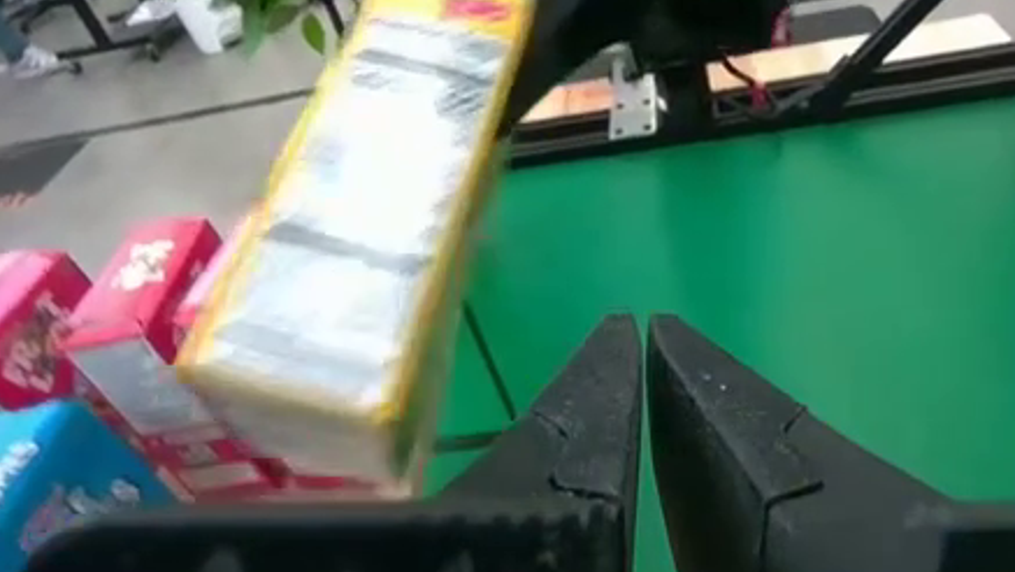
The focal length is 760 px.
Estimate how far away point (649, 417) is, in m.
0.094
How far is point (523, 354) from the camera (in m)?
0.611
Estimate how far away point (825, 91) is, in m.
0.762
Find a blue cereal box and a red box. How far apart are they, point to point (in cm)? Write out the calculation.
Blue cereal box: pixel (38, 470), depth ≈ 24.6 cm
Red box: pixel (119, 345), depth ≈ 29.7 cm
Difference in the image plane ≈ 3.3 cm
Depth difference = 29.7 − 24.6 = 5.1 cm
Distance = √(difference in the image plane² + depth difference²) = √(3.3² + 5.1²) = 6.1 cm
